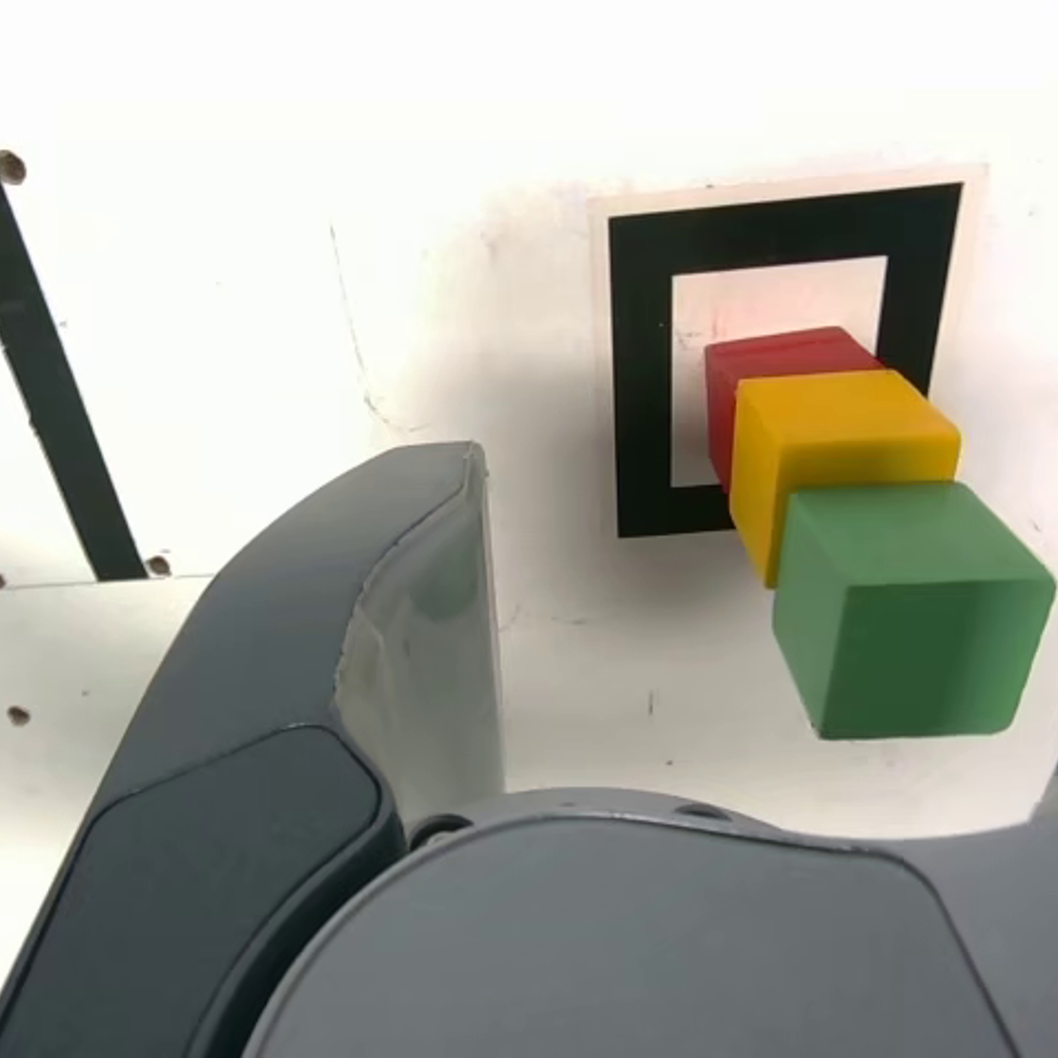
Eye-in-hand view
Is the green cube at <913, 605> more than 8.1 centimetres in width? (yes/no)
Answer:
no
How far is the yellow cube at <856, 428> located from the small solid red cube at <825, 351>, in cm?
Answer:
5.9
